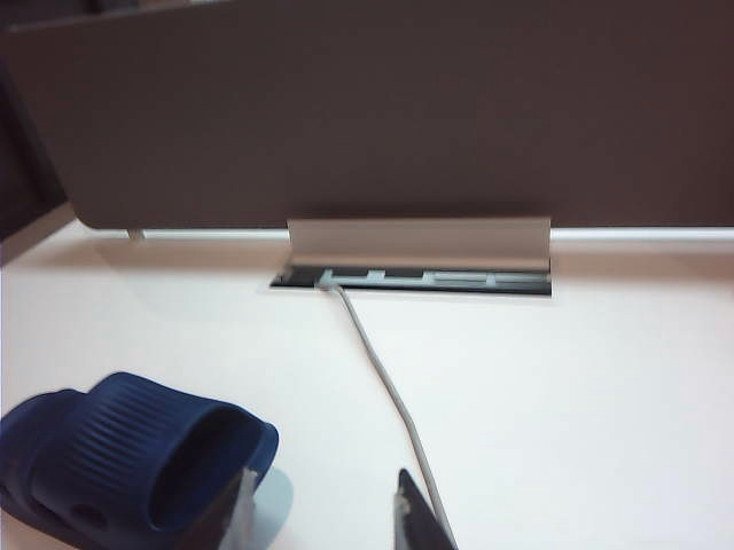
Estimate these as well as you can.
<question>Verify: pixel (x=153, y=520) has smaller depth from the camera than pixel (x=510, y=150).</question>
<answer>Yes.</answer>
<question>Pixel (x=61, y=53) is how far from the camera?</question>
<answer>74.1 cm.</answer>
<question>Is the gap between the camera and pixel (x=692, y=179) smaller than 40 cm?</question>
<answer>No.</answer>
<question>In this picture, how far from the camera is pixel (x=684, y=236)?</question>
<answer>69.1 cm.</answer>
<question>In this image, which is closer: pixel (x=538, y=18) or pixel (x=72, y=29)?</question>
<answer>Pixel (x=538, y=18).</answer>
